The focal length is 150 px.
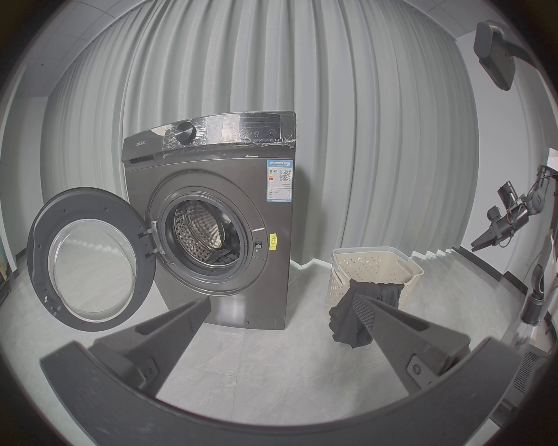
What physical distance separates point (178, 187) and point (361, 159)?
1.040 metres

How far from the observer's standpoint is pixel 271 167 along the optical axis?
0.375 m

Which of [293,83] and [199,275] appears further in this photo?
[293,83]

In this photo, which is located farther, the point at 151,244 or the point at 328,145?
the point at 328,145

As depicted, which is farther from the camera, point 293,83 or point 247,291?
point 293,83

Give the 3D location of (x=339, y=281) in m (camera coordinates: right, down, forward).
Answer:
(0.238, 0.233, 0.545)

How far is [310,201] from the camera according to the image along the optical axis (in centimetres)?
94.1

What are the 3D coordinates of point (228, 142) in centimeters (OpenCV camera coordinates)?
(-12.7, -20.3, 34.5)

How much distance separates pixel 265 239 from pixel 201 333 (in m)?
0.583

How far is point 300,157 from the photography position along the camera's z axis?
892 mm

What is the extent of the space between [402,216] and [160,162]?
1490mm

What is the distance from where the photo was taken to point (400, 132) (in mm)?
775

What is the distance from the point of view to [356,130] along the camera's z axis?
2.769 feet

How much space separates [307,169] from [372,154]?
46.1cm

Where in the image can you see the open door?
(89,258)

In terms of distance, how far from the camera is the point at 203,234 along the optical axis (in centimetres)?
71.5

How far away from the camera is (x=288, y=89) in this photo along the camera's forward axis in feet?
2.381

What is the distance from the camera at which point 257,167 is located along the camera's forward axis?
0.376m
